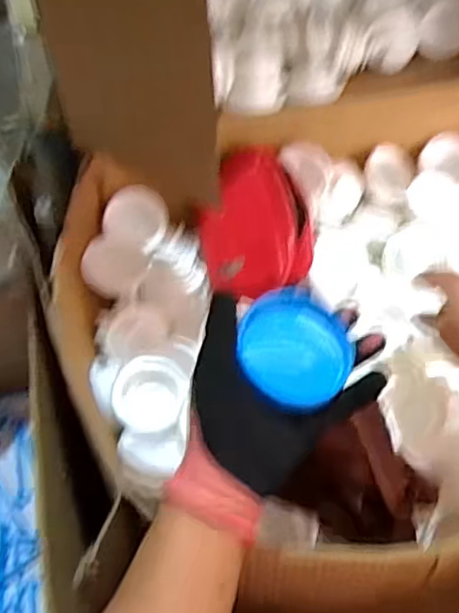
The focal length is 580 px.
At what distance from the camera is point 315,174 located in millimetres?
706

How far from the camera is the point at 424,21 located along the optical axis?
0.749m

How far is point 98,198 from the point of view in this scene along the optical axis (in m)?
0.696

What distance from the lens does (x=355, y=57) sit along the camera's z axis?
0.721 metres

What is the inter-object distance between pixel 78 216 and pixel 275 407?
0.382 meters

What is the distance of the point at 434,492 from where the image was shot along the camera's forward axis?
0.519 metres

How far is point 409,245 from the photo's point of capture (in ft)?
2.328

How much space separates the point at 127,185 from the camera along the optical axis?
699 mm

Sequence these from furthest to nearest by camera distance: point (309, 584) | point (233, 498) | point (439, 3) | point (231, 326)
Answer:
point (439, 3) → point (309, 584) → point (231, 326) → point (233, 498)

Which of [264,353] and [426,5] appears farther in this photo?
[426,5]

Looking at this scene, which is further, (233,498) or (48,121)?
(48,121)

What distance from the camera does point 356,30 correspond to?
28.05 inches

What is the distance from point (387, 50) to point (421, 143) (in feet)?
0.407

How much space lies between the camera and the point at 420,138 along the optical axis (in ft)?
2.467

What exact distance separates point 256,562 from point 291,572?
0.033 m

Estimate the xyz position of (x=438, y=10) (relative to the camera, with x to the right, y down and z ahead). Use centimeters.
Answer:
(26.7, -37.8, 74.6)

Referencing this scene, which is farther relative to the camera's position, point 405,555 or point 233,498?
point 405,555

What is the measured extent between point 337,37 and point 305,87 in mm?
75

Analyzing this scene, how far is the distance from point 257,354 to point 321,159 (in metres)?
0.389

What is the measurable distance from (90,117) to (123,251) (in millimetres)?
151

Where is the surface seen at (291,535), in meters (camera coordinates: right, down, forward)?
(0.052, 0.192, 0.490)

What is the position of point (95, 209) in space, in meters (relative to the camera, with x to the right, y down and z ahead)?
(-0.158, -0.114, 0.688)

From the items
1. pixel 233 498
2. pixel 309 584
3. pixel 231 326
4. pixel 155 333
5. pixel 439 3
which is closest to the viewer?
pixel 233 498
